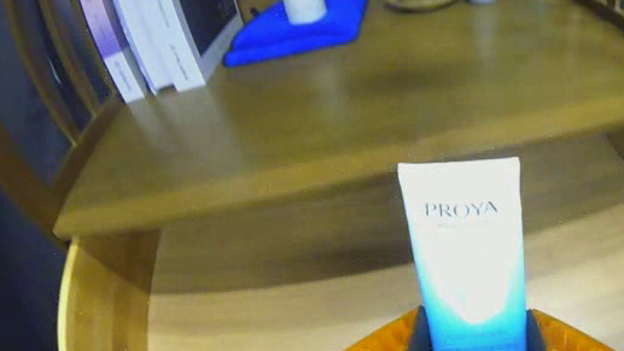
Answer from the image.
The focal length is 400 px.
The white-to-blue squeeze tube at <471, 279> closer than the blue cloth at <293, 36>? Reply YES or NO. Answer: YES
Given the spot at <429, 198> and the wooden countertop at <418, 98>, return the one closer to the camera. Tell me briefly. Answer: Going with the spot at <429, 198>.
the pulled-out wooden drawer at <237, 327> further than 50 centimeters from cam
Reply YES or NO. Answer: NO
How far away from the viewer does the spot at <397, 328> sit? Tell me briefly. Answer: The depth is 13.3 centimeters.
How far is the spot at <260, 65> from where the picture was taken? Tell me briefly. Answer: The depth is 37.3 centimeters.
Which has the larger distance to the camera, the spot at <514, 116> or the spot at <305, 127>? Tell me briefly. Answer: the spot at <305, 127>
